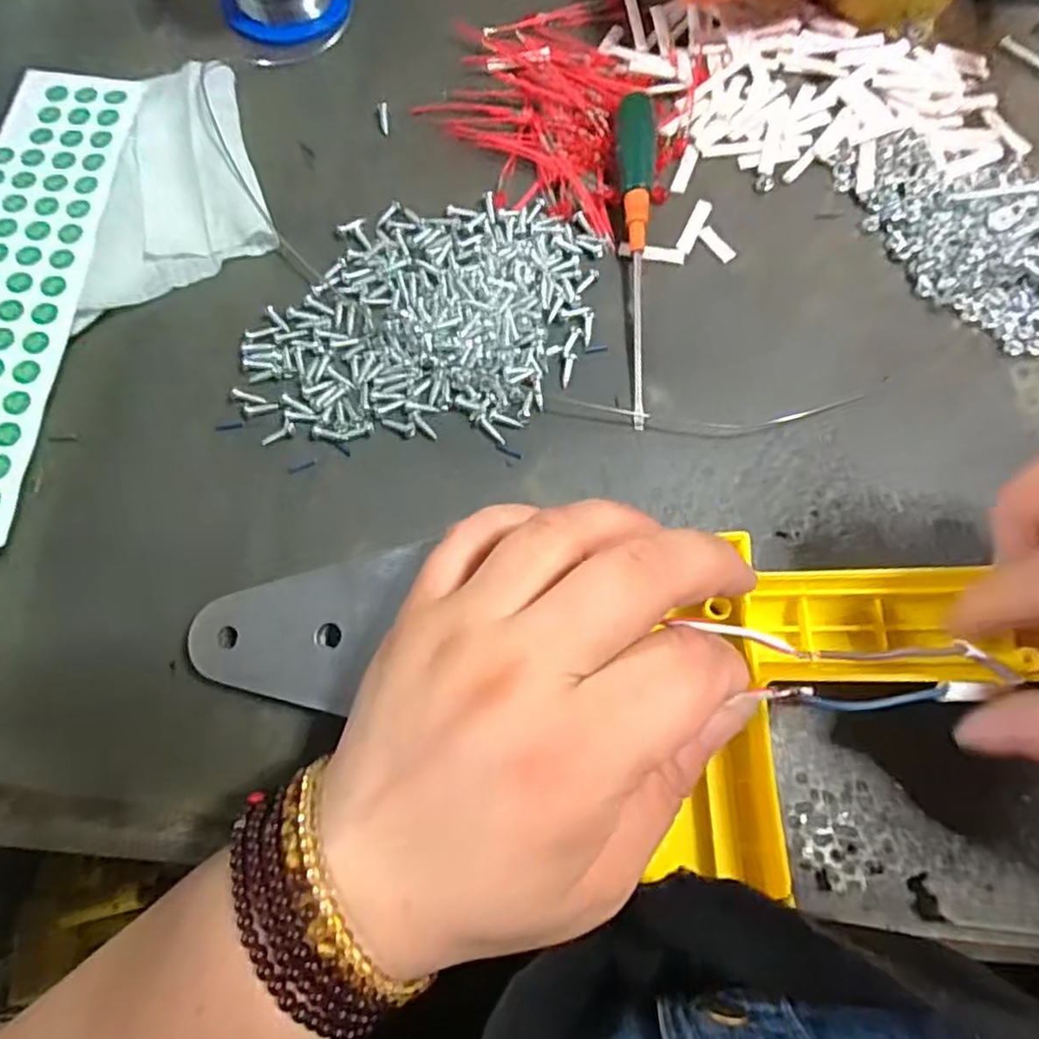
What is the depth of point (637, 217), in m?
0.263
